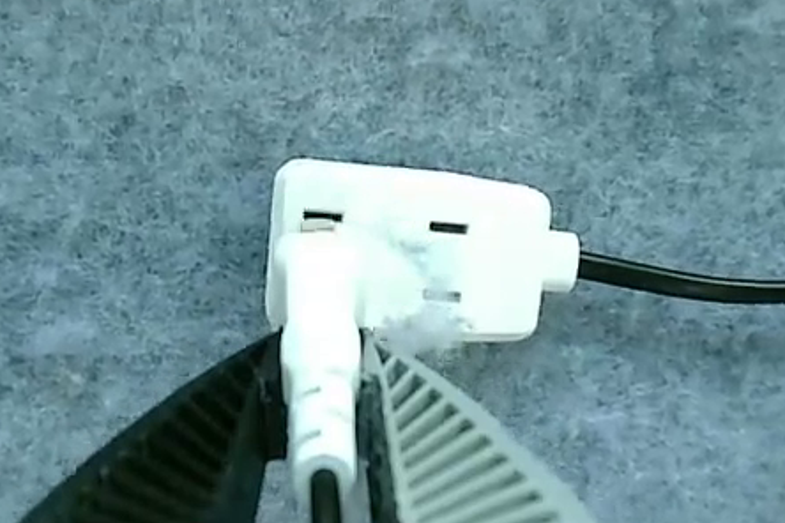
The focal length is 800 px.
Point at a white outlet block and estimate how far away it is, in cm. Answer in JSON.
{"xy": [465, 248], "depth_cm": 14.0}
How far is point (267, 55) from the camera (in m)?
0.155
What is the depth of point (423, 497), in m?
0.091
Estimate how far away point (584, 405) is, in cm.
16.3
